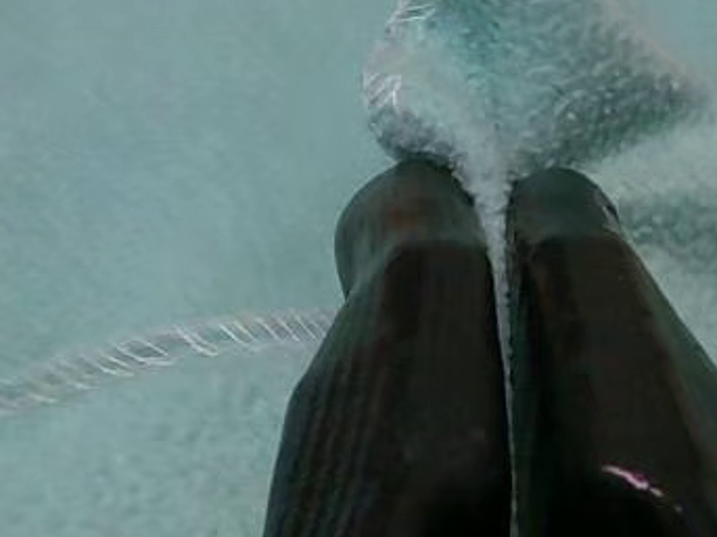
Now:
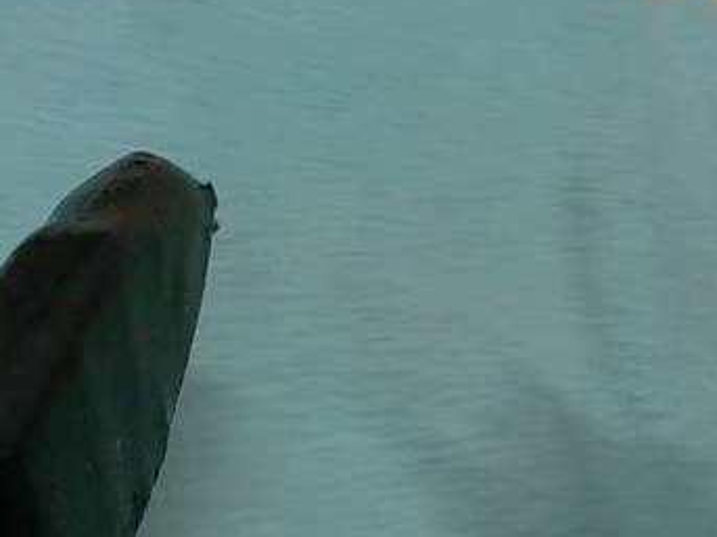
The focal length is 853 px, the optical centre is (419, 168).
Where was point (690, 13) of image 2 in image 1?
out of view
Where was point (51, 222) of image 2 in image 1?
on the gripper
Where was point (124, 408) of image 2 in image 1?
on the gripper
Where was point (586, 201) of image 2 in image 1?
hidden
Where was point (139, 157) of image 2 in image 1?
on the gripper
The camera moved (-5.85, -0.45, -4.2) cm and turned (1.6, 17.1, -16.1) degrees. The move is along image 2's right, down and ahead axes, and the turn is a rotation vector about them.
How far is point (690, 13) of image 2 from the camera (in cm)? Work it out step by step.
In image 1: out of view, so can't triangulate
Depth ≈ 21.1 cm
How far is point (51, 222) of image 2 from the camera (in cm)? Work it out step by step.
In image 1: it moves with the camera, so can't triangulate
Depth ≈ 7.7 cm
